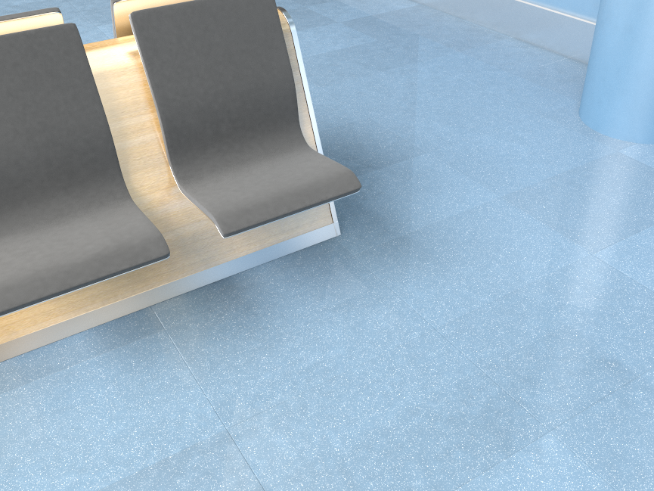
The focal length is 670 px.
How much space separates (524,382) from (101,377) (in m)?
1.27

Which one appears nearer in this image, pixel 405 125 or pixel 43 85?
pixel 43 85

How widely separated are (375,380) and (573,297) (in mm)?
782

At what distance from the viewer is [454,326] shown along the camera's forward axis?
85.5 inches

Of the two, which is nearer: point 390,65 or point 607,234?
point 607,234

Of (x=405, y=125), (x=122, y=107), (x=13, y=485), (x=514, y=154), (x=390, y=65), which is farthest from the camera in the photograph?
(x=390, y=65)

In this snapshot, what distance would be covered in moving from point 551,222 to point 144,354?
5.29 feet

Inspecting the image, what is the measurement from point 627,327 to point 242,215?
1277mm

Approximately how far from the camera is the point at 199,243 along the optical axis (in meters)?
2.36

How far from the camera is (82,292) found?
2199 millimetres

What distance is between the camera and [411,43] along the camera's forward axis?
14.6 feet

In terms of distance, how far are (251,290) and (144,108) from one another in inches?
27.8

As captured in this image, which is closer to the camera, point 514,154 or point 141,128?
point 141,128

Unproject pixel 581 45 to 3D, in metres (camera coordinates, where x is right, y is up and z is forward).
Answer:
(1.54, 1.20, 4.02)

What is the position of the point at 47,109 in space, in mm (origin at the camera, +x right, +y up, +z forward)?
(-825, 401, 1994)

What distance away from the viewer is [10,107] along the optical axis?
195 centimetres

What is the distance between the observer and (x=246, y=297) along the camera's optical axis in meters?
2.33

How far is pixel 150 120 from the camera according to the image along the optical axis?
2.21 meters

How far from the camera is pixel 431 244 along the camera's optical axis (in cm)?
255

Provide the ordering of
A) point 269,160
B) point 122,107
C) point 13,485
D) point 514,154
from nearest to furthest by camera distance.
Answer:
point 13,485, point 122,107, point 269,160, point 514,154

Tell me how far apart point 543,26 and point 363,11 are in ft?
4.70

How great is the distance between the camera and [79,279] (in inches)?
71.2

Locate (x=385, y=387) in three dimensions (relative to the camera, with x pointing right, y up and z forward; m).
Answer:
(0.17, -0.42, 1.97)
